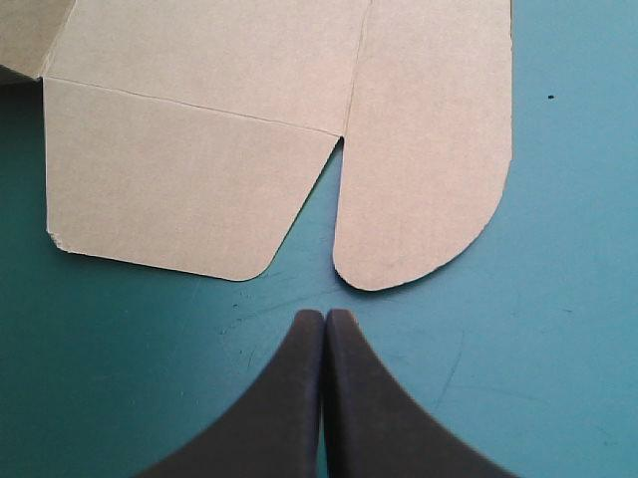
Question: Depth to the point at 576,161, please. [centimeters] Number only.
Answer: 30

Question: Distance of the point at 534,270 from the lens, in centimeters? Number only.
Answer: 27

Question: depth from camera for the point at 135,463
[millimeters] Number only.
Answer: 236

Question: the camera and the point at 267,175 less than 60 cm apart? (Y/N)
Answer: Y.

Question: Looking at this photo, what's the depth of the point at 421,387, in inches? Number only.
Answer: 10

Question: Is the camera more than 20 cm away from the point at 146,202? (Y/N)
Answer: Y.

